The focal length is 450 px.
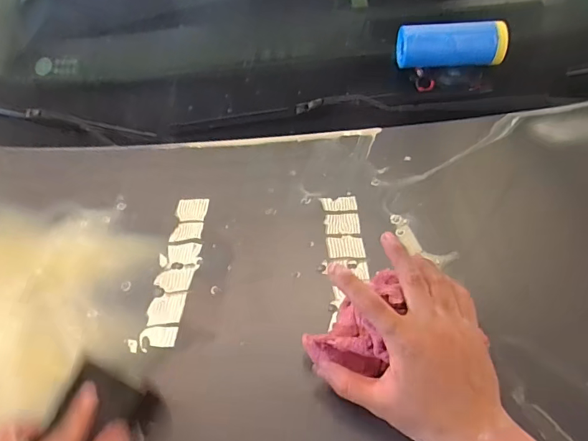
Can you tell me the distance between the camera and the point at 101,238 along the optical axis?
56.5cm

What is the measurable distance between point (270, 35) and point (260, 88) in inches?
52.27

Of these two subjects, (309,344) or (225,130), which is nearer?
(309,344)

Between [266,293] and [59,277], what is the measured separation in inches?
9.68

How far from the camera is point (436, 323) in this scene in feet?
1.245

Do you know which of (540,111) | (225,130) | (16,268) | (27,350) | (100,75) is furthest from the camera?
(100,75)

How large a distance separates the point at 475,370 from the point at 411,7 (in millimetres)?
914

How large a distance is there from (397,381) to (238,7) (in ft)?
6.431

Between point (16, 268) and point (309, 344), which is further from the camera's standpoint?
point (16, 268)

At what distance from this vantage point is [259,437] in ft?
1.310

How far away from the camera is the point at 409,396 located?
0.368 meters

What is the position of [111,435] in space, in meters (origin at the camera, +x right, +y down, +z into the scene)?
(-0.150, 0.177, 0.374)

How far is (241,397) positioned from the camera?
1.384ft

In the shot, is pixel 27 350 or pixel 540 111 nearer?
pixel 27 350

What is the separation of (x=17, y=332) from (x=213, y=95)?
495 mm

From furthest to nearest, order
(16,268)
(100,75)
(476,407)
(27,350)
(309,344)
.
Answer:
(100,75)
(16,268)
(27,350)
(309,344)
(476,407)

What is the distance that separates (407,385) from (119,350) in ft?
0.915

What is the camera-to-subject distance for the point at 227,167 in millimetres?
627

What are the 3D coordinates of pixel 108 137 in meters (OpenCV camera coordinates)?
(-0.314, -0.140, 0.772)

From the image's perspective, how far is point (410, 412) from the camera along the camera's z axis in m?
0.370

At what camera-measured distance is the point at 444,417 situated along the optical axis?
1.184ft

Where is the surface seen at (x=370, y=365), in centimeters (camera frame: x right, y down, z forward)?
(6.9, 13.1, 41.1)

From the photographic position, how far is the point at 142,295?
19.60 inches
